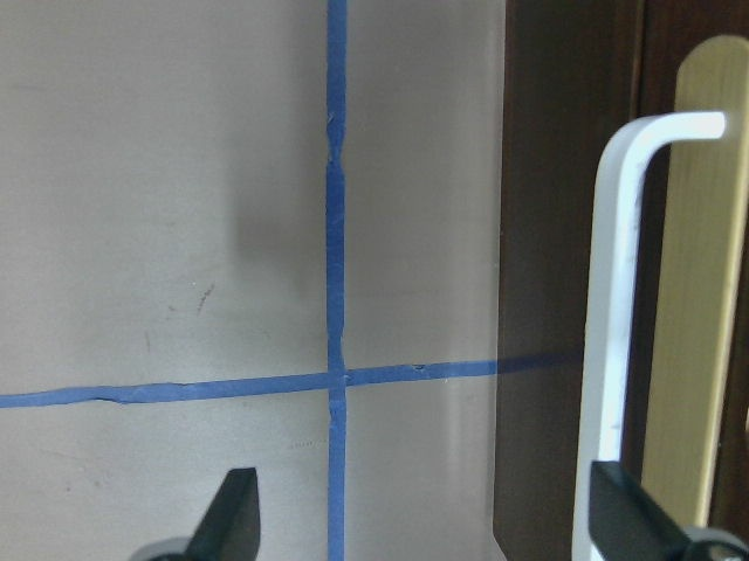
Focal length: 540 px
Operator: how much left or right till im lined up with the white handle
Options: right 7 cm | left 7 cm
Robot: right 7 cm
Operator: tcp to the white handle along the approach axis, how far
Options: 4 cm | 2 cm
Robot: 2 cm
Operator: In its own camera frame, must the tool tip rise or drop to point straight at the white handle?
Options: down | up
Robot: up
